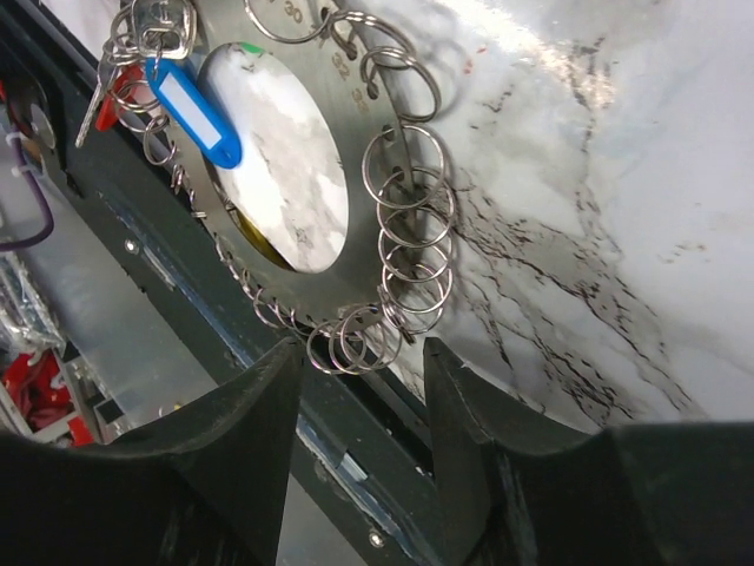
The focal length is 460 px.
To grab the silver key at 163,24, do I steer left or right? left
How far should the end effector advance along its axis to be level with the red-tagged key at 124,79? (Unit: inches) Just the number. 4.4
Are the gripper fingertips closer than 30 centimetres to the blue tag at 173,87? yep
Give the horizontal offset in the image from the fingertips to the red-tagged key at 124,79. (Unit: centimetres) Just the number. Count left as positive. 10.1
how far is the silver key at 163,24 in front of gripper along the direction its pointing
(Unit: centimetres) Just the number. 9.0
